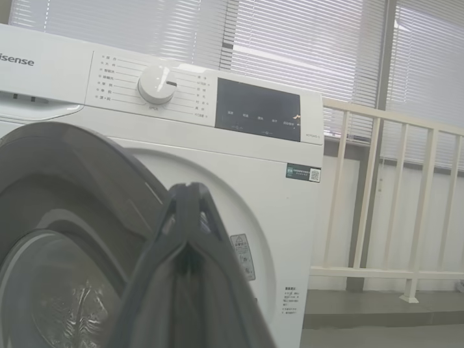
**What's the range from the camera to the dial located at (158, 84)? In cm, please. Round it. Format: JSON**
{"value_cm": 44}

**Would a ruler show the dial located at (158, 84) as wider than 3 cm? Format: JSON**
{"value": true}

